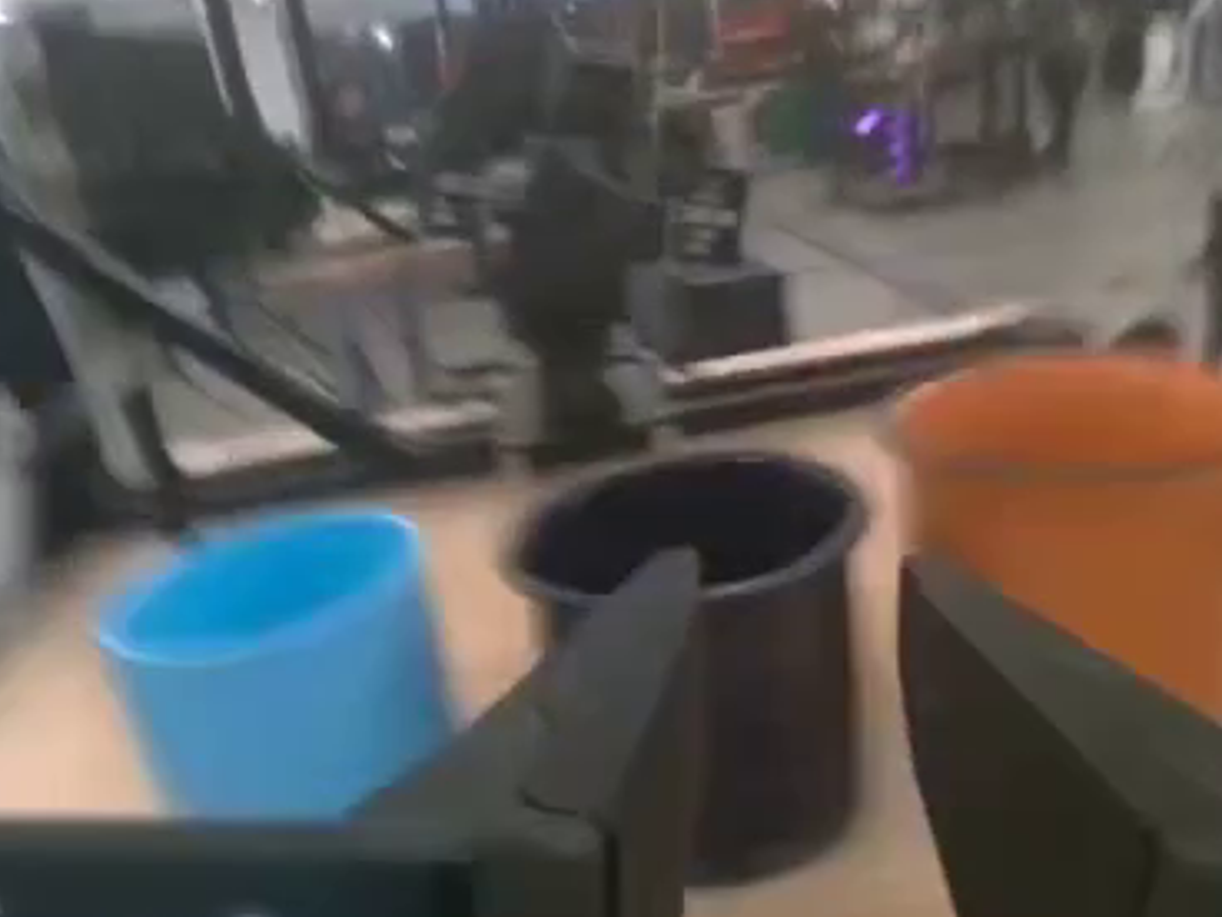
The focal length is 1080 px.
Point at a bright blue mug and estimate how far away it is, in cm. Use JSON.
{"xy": [273, 642], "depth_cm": 26.7}
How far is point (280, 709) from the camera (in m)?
0.271
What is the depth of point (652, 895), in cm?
7.6
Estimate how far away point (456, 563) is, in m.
0.654
